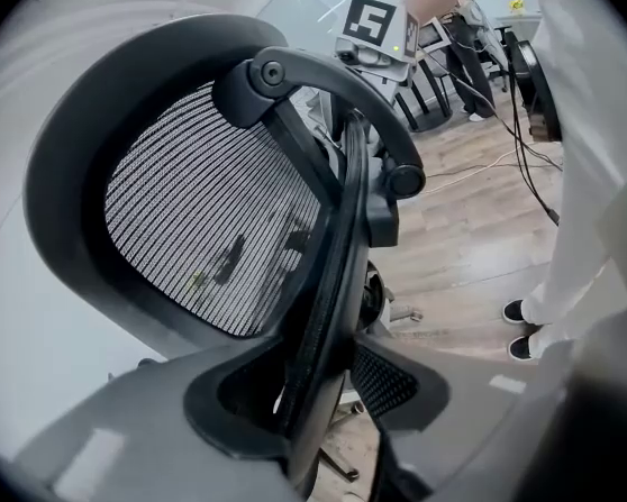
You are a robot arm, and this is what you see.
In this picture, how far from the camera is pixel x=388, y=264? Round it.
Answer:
Approximately 120 centimetres
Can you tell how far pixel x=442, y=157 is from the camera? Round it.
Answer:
Approximately 121 centimetres
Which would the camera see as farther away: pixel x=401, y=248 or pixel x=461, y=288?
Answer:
Pixel x=401, y=248
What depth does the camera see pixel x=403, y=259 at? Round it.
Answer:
Approximately 111 centimetres
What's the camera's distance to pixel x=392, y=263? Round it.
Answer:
Approximately 117 centimetres
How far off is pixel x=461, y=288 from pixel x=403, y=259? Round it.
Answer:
Approximately 44 centimetres
